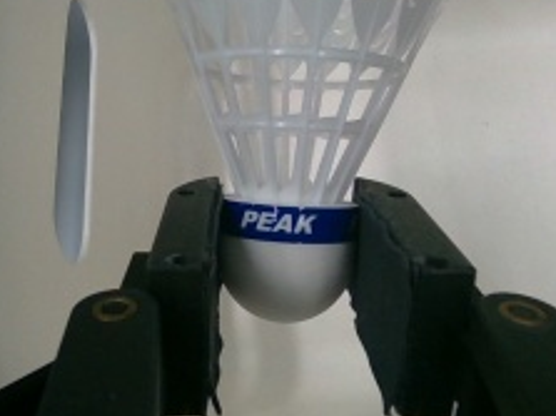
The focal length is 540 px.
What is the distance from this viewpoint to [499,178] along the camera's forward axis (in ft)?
0.818

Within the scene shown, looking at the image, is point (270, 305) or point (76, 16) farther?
point (76, 16)

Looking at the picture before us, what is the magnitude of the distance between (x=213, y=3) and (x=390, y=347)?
0.180 feet

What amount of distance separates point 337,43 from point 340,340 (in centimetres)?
17.9

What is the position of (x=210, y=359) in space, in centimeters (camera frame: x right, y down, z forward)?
(-0.9, 2.1, 7.5)

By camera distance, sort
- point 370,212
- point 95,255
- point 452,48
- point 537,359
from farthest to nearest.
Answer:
1. point 452,48
2. point 95,255
3. point 370,212
4. point 537,359

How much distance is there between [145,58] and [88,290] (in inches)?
4.02

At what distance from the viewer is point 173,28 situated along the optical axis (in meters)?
0.228

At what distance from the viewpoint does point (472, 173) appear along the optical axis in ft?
0.822

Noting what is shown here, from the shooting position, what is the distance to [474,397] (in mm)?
71

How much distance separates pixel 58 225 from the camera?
0.144m

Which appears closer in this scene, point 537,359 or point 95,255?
point 537,359

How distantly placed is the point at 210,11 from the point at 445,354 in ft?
0.187

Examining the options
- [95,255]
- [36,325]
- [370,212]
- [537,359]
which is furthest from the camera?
[95,255]

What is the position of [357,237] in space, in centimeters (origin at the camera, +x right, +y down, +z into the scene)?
(1.3, 0.5, 9.5)

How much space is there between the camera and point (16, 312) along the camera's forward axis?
10.8 centimetres

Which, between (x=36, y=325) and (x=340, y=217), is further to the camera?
(x=36, y=325)

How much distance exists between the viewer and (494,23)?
26.3 centimetres

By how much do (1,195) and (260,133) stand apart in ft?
0.207

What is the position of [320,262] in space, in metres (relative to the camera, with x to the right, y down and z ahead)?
(0.007, 0.009, 0.090)

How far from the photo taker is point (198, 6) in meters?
0.074

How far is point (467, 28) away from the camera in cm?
26.4

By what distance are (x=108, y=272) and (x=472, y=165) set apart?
0.169 meters
